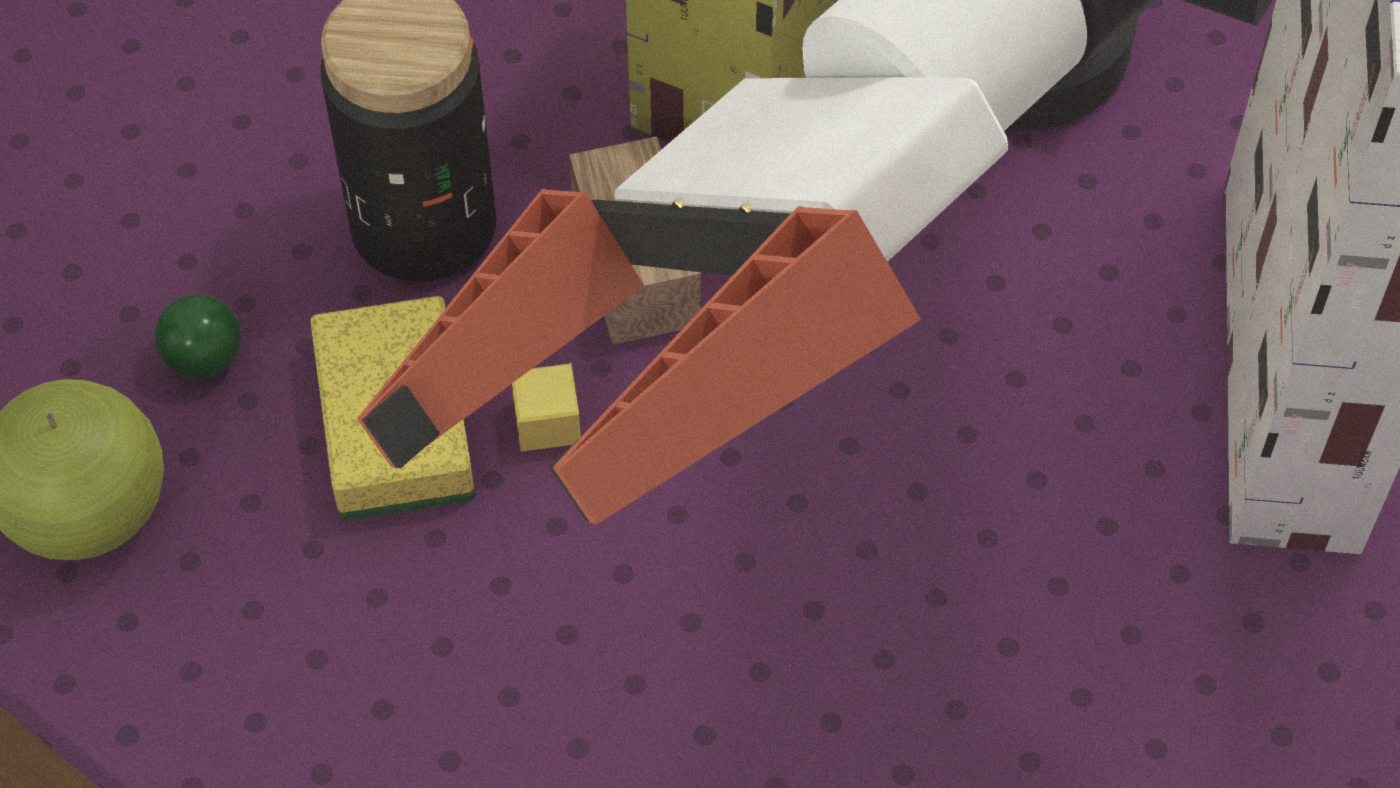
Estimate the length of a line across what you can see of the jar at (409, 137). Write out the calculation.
True span ≈ 6.3 cm
Opposite edges: (334, 146), (486, 129)
Span in the image = √((486 - 334)² + (146 - 129)²) = 153 px
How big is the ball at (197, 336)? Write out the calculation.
True span ≈ 3.6 cm
Opposite edges: (154, 336), (240, 336)
Span in the image = 240 - 154 = 86 px
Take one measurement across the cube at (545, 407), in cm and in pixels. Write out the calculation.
True span ≈ 2.6 cm
Opposite edges: (515, 411), (576, 403)
Span in the image = √((576 - 515)² + (411 - 403)²) = 62 px
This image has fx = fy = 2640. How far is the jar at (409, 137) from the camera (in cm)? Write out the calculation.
Depth = focal length × true span / span in the image = 2640 × 6.3 / 153 = 108.7 cm
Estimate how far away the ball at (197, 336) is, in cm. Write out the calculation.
Depth = focal length × true span / span in the image = 2640 × 3.6 / 86 = 110.5 cm
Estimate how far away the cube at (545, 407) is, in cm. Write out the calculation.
Depth = focal length × true span / span in the image = 2640 × 2.6 / 62 = 110.7 cm
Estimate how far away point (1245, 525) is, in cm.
107.5
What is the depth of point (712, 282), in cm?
115.8
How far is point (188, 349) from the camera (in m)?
1.104
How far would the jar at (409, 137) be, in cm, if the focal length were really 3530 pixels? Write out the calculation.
Depth = focal length × true span / span in the image = 3530 × 6.3 / 153 = 145.4 cm
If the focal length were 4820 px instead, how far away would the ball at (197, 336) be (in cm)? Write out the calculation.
Depth = focal length × true span / span in the image = 4820 × 3.6 / 86 = 201.8 cm
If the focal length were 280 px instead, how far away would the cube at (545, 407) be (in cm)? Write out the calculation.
Depth = focal length × true span / span in the image = 280 × 2.6 / 62 = 11.7 cm
